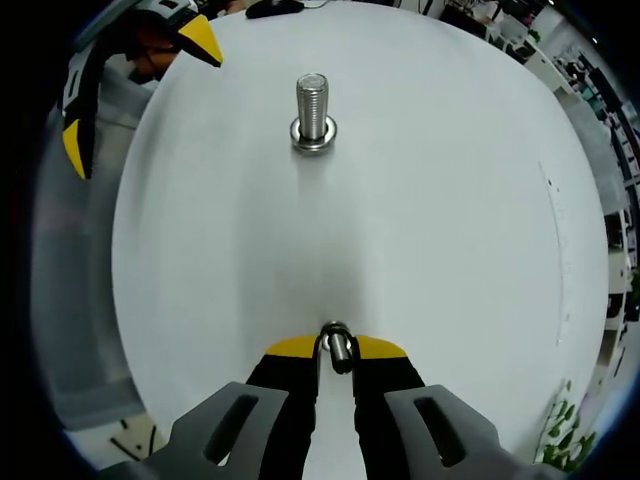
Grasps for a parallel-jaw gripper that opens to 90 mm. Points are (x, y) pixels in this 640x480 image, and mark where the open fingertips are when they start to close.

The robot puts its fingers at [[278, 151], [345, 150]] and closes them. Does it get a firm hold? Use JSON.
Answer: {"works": false, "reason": "misses"}

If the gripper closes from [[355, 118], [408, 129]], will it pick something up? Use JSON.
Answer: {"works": false, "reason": "misses"}

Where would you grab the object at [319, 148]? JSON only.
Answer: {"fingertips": [[283, 116], [343, 115]]}

